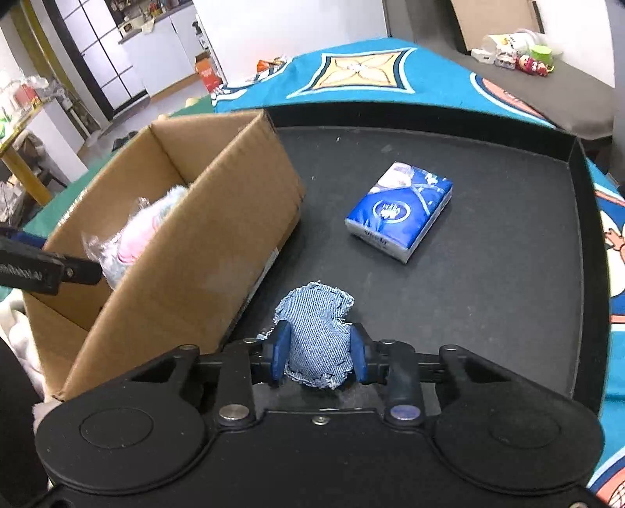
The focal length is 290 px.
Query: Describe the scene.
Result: A black gripper holds a piece of blue denim-like fabric over a black tray, which also has a blue and white packet in it. An open cardboard box with a plastic-wrapped item inside sits at the left. A colourful patterned cloth lies under the tray, and a room with white furnishings is visible behind.
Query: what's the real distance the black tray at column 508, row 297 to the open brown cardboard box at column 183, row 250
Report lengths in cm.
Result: 18.7 cm
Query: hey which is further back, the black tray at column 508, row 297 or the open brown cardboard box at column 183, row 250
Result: The black tray
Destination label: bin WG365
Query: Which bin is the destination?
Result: WG365
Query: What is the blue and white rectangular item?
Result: A small plastic-wrapped packet, likely tissues
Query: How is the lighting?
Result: The scene is evenly lit and bright enough to see the main objects clearly.
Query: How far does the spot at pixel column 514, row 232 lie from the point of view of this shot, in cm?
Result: 17.5 cm
